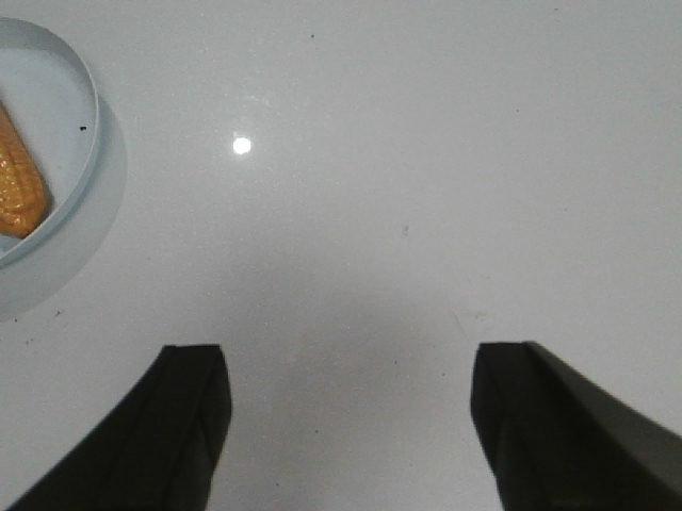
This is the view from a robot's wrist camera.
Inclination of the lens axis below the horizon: 71 deg
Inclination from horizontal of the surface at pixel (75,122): 1 deg
